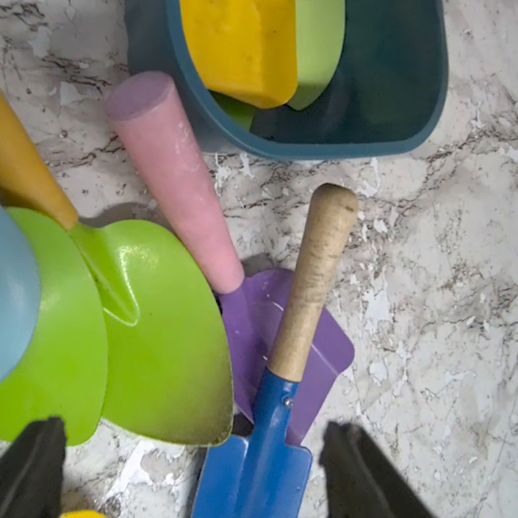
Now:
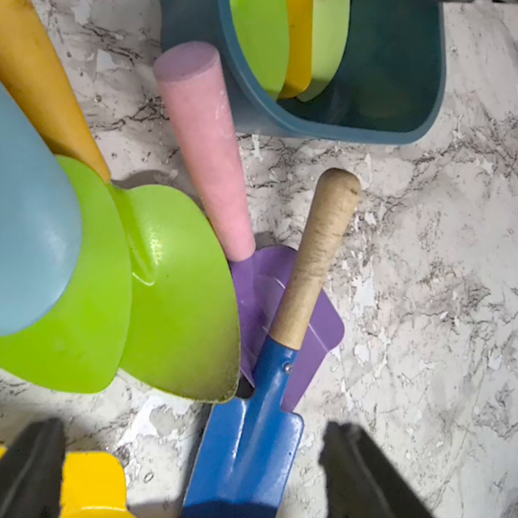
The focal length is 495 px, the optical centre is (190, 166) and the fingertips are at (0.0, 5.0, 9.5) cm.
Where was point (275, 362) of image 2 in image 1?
[275, 396]
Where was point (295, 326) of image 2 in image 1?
[294, 357]
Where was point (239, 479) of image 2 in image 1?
out of view
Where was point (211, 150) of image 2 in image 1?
[177, 186]
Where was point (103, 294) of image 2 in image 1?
[75, 343]
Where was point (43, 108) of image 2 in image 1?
out of view
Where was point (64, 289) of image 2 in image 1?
[28, 344]
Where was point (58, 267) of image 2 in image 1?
[20, 322]
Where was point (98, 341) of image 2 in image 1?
[74, 393]
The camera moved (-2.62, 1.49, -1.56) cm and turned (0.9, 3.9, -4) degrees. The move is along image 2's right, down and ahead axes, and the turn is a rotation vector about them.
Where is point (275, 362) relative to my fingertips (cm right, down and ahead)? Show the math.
In image 1: (275, 396)
Lens distortion: small
With the camera's turn undone = (275, 396) rotated by (-0.9, -3.9, 4) degrees = (225, 408)
Disparity in x = 225 - 275 = -50 px
Pixels from centre = 225 - 190 = 35 px
Depth = (focal length * move right - pixels from centre * move ahead) / disparity = (495 * (-2.62) - 35 * (-1.56)) / (-50) = (-1296.9 - (-54.6)) / (-50) = -1242.3 / (-50) = 24.8 cm
Right of the camera: about 4.3 cm
Down from the camera: about 9.2 cm
From the fingertips = (right, down, depth) - fingertips = (4.3, 9.2, 24.8) - (0.0, 5.0, 9.5) = (4.3, 4.2, 15.3) cm
If I closed now, would that point be between the fingertips? no
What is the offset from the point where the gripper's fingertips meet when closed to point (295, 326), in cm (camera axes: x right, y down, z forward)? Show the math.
In image 1: (294, 357)
Lens distortion: small
With the camera's turn undone = (294, 357) rotated by (-0.9, -3.9, 4) degrees = (246, 369)
Disparity in x = 246 - 295 = -49 px
Pixels from centre = 246 - 190 = 56 px
Depth = (focal length * move right - pixels from centre * move ahead) / disparity = (495 * (-2.62) - 56 * (-1.56)) / (-49) = (-1296.9 - (-87.36)) / (-49) = -1209.54 / (-49) = 24.7 cm
Right of the camera: about 5.2 cm
Down from the camera: about 7.5 cm
From the fingertips = (right, down, depth) - fingertips = (5.2, 7.5, 24.7) - (0.0, 5.0, 9.5) = (5.2, 2.5, 15.2) cm
If I closed now, would that point be between the fingertips? no
